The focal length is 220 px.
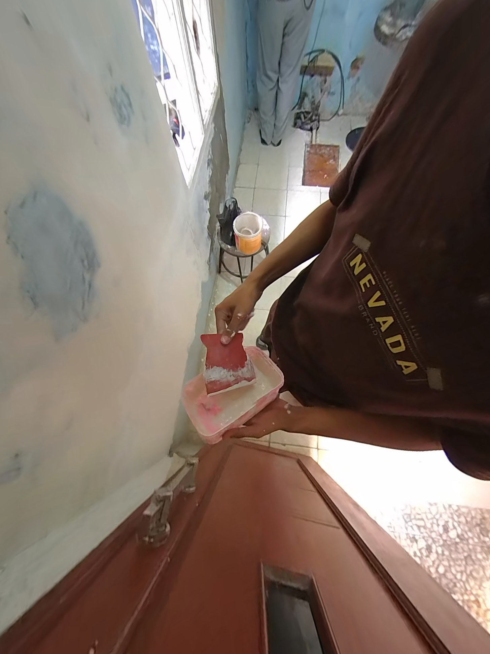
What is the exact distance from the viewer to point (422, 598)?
36.6 centimetres

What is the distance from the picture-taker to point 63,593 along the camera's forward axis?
0.24 m

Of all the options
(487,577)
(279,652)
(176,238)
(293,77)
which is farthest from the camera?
(293,77)

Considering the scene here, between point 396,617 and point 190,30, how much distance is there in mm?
1900

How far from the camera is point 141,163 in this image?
2.278 feet

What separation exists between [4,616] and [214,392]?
1.419 ft

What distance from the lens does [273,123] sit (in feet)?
6.79

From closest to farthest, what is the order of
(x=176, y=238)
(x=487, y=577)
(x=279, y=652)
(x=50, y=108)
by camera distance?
1. (x=279, y=652)
2. (x=50, y=108)
3. (x=176, y=238)
4. (x=487, y=577)

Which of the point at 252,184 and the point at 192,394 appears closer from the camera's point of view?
the point at 192,394

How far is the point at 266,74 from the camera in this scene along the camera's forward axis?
6.053 ft

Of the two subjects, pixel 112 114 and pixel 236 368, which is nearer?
pixel 236 368

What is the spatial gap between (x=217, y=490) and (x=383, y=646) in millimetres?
439

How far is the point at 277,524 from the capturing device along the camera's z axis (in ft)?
1.74

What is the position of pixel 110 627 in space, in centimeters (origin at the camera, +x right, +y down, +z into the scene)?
(-14.3, 32.0, 23.3)

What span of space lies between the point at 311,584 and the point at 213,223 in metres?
1.91

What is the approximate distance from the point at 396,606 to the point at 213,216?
1.95 meters

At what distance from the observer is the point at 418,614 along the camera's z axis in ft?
1.09

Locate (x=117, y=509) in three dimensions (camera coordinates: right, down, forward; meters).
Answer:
(-0.366, 0.521, 0.627)

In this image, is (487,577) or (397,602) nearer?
(397,602)

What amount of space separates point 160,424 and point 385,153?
120.0cm

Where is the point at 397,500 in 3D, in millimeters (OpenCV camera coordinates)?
(901, 1025, 1295)

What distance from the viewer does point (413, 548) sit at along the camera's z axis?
120.0cm

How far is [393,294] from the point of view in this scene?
0.23 meters
